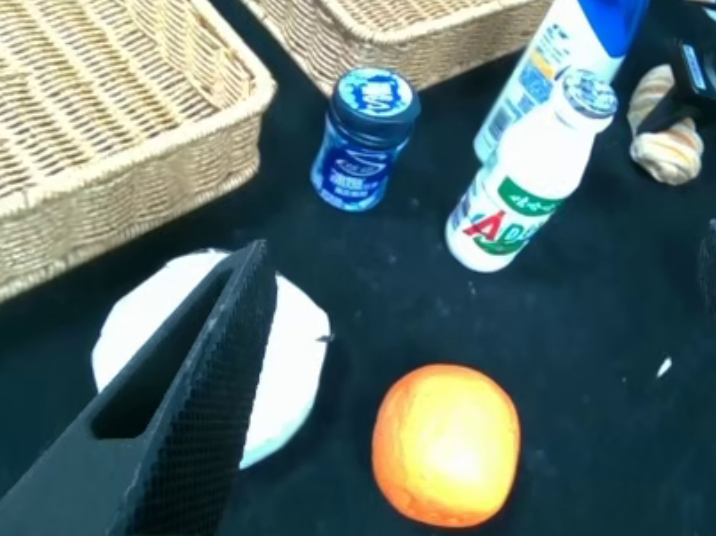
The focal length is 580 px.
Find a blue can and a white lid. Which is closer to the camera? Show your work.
Blue can: at (373, 103), depth ≈ 31.7 cm
White lid: at (583, 98), depth ≈ 28.0 cm
Comparison: 28.0 < 31.7
Closer to the camera: white lid
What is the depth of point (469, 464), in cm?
25.1
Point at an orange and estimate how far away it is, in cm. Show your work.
Pixel: (445, 433)
Edges: (432, 524), (458, 367)
Size in the image = √((458 − 432)² + (524 − 367)²) = 159 px
True size ≈ 7.1 cm
Depth = focal length × true size ÷ size in the image = 580 × 7.1 ÷ 159 = 25.9 cm
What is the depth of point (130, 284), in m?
0.302
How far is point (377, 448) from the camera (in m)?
0.267
